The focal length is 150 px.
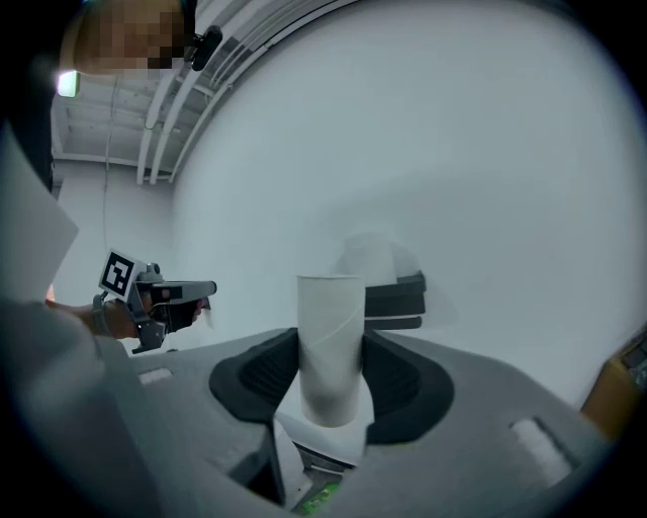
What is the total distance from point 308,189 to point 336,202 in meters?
0.098

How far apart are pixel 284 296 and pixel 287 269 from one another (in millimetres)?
95

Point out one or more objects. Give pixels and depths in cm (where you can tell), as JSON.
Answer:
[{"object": "tube", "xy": [330, 345]}, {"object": "roll", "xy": [368, 258], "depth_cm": 34.4}, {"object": "holder", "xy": [397, 300], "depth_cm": 30.5}]

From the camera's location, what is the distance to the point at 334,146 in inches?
14.27

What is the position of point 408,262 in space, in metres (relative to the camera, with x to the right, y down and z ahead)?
(0.179, 0.015, 0.302)

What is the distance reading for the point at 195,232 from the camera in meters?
0.887

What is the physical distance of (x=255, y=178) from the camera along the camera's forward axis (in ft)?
1.720

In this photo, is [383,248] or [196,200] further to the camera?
[196,200]

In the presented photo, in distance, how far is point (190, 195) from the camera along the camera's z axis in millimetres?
974

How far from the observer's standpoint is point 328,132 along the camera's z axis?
1.205 feet

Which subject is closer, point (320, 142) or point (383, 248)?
point (383, 248)

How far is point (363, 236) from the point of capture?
0.347m

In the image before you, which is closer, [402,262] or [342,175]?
[402,262]

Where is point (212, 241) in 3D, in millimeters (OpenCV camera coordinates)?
(-618, -79, 730)

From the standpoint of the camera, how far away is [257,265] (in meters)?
0.539

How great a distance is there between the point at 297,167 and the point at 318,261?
11.55 inches

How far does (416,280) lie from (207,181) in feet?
3.823

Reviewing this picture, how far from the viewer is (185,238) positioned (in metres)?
1.051
